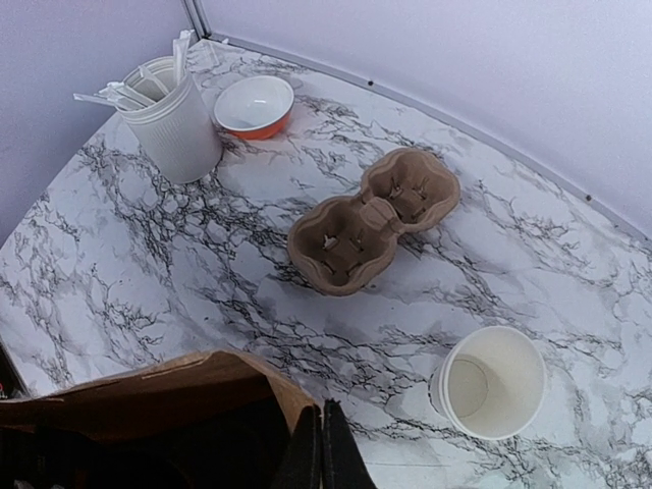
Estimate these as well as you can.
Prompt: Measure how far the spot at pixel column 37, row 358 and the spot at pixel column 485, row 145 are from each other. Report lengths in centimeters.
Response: 74.7 centimeters

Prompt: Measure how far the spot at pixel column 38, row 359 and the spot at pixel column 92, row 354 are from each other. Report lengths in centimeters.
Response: 11.7 centimeters

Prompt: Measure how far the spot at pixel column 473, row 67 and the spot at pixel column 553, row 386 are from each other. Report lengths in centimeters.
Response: 43.1 centimeters

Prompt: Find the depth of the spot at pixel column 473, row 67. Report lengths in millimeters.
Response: 423 millimeters

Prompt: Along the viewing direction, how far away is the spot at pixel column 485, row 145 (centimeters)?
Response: 47.5 centimeters

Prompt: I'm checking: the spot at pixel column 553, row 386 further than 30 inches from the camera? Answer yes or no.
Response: no

